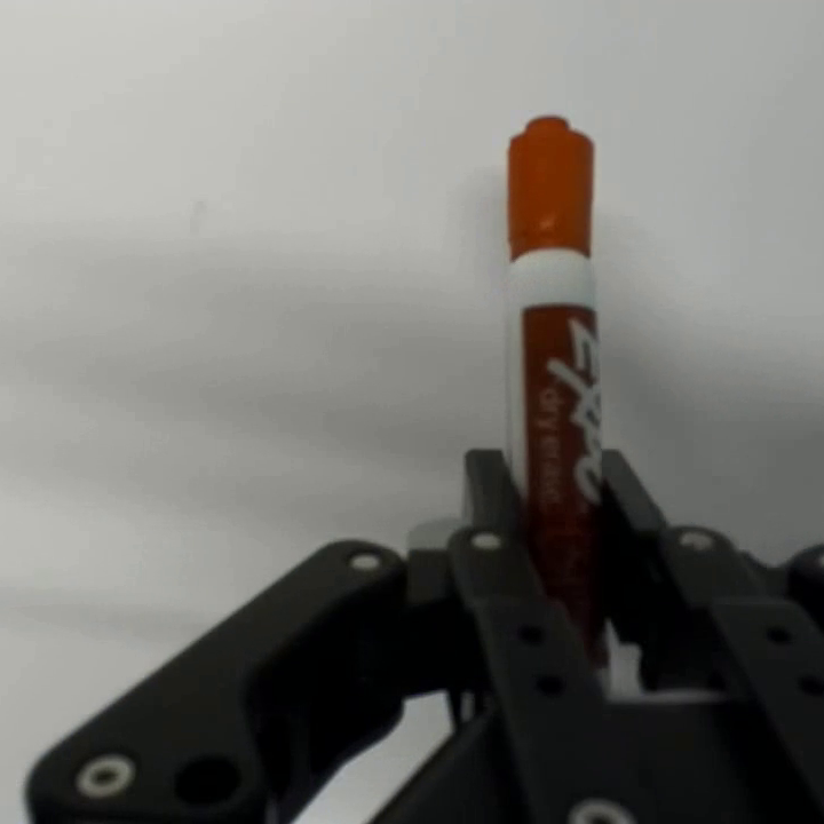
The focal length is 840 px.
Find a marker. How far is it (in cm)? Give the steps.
Location: (552, 152)
Opposite edges: (510, 390), (598, 389)
Span in the image = √((598 - 510)² + (390 - 389)²) = 88 px
Physical span ≈ 1.6 cm
Distance = focal length × physical span / span in the image = 840 × 1.6 / 88 = 15.3 cm
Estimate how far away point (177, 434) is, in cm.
22.6
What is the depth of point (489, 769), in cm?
8.5
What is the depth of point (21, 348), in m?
0.211
